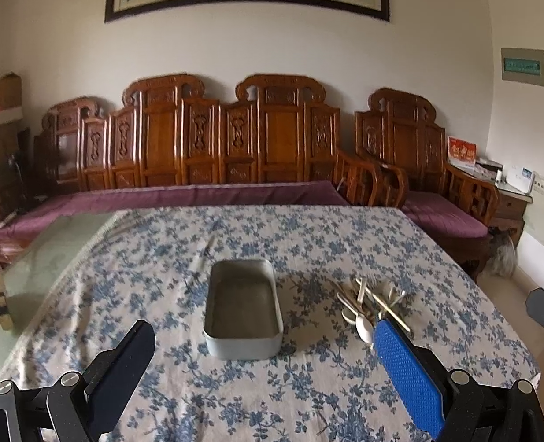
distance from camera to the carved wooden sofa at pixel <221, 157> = 151 cm
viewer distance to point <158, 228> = 78 cm
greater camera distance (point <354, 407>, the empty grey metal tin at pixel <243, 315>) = The empty grey metal tin at pixel <243, 315>
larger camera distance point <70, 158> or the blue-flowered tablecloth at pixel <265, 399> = Point <70, 158>
